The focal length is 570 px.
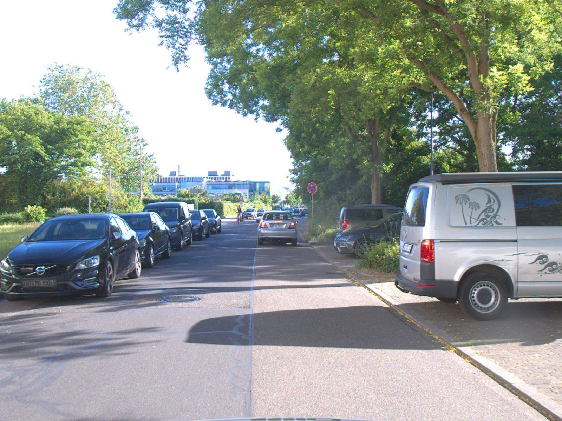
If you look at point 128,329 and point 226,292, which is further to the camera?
point 226,292

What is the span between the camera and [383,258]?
548 inches

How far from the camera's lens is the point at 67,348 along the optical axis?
20.5ft

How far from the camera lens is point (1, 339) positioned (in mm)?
6853

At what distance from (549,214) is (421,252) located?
2388 millimetres

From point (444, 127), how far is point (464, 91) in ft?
85.0

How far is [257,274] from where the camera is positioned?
44.4 ft

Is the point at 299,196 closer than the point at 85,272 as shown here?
No

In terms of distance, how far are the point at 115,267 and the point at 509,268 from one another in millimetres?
6805

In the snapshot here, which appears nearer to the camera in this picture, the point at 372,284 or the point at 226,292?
the point at 226,292

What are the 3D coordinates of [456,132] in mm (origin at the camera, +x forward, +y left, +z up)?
(38388, -11787, 5013)

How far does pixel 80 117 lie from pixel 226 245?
39099mm

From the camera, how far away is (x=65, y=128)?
4956 centimetres

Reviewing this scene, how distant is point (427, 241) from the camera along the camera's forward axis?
26.9 ft

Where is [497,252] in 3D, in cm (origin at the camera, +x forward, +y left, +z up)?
(808, -304, -57)

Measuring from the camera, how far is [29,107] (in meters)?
52.0

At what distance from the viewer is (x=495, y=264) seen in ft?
27.2

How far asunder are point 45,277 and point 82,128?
45.2m

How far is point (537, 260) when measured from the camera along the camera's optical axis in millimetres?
8093

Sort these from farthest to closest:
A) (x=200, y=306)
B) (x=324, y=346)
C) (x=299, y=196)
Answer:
(x=299, y=196)
(x=200, y=306)
(x=324, y=346)

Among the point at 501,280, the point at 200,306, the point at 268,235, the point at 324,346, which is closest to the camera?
the point at 324,346

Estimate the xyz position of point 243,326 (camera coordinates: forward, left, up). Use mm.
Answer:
(7547, 504, -1467)

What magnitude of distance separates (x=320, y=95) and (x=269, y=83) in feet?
15.1
